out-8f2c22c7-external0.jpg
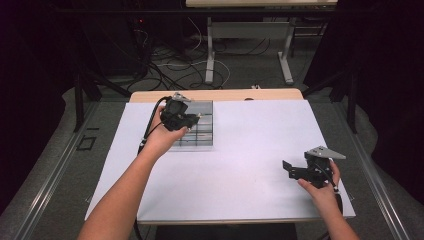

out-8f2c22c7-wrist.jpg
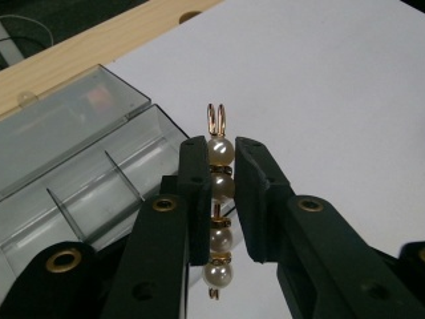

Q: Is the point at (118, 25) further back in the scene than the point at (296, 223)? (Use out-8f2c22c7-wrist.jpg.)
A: yes
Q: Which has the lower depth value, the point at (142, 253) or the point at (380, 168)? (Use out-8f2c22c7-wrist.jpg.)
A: point at (142, 253)
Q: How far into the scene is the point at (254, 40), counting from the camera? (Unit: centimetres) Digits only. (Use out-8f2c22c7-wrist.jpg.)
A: 37.7
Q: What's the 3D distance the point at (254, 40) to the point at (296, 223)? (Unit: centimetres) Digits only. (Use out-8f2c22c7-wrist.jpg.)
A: 35.3
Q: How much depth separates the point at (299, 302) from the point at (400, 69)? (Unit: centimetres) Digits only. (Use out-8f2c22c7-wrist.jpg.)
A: 29.9
